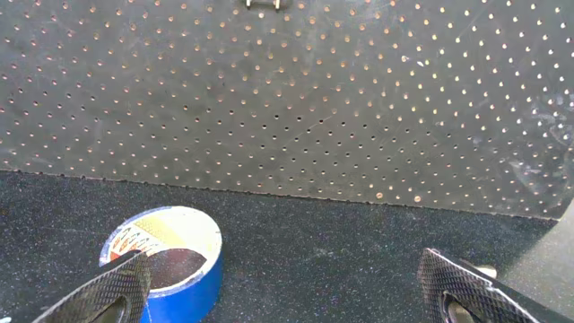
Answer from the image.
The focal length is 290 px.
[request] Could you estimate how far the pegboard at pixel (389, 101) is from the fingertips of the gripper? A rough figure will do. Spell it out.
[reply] Eleven inches
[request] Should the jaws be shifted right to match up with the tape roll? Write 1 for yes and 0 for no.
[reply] 0
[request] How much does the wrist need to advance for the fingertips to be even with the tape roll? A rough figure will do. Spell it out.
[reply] Five inches
